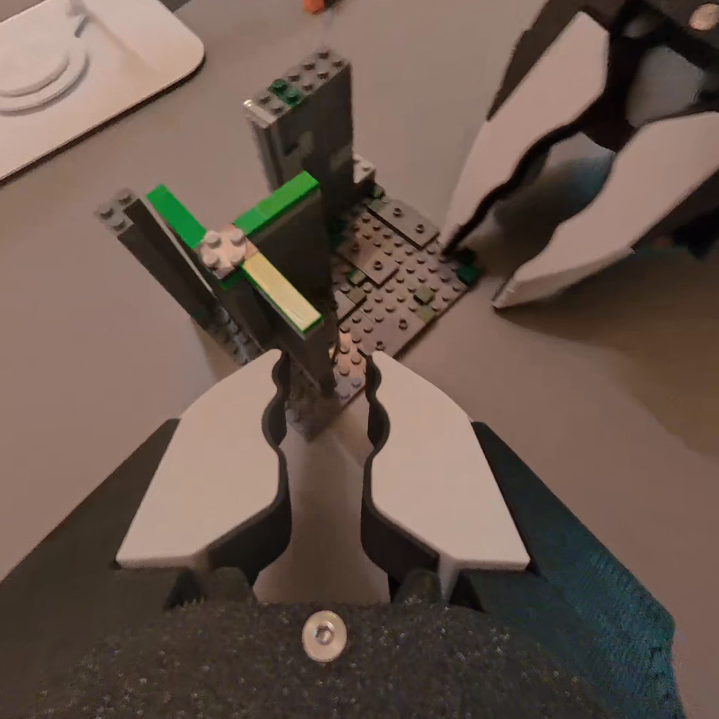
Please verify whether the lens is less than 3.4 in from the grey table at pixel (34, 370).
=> no
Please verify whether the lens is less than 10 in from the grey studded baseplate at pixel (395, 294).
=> yes
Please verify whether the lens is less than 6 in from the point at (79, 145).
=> no
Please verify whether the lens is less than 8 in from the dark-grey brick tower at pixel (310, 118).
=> yes
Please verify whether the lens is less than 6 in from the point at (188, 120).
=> no
